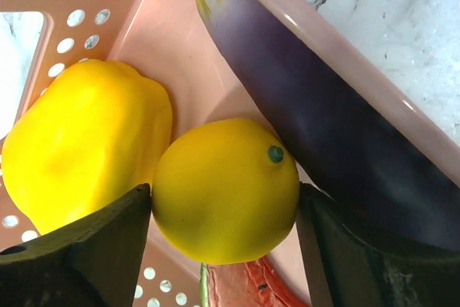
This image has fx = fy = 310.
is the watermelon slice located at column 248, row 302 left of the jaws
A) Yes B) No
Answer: B)
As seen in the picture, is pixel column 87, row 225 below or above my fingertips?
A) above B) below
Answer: B)
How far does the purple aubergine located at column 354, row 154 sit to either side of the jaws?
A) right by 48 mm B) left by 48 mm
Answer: A)
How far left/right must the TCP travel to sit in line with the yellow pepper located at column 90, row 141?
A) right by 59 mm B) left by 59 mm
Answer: B)
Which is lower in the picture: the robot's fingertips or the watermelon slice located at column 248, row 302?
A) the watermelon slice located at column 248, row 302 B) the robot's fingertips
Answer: A)
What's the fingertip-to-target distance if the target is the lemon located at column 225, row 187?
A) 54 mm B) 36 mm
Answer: B)
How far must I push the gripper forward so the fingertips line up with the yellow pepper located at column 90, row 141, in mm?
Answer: 9 mm
